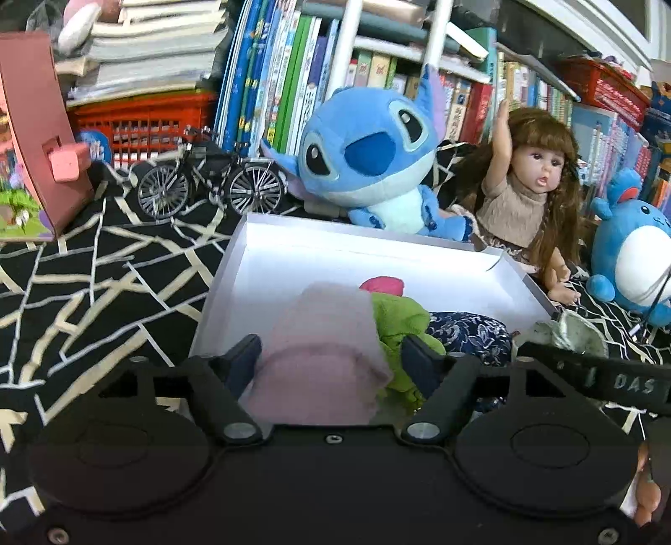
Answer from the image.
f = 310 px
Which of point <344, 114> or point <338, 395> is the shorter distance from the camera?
point <338, 395>
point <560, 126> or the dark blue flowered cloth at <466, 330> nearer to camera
dark blue flowered cloth at <466, 330>
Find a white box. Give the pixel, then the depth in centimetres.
<377, 268>, 30 centimetres
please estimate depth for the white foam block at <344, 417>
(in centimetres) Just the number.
white foam block not found
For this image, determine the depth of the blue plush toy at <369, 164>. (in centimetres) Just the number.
27
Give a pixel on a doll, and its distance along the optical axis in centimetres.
<524, 196>, 34 centimetres
